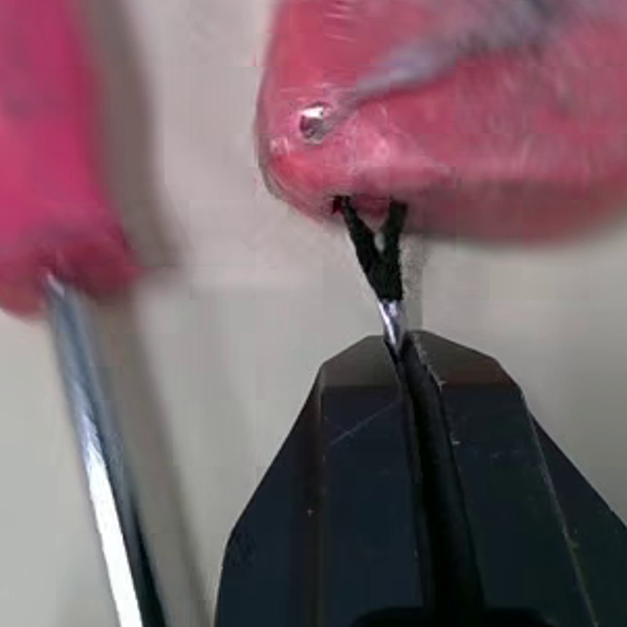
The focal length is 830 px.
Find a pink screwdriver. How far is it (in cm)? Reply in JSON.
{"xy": [19, 86], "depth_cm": 9.9}
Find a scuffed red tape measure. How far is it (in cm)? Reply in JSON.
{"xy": [486, 55], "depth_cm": 9.8}
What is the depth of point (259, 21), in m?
0.122
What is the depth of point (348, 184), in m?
0.099
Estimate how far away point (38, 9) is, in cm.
10.2
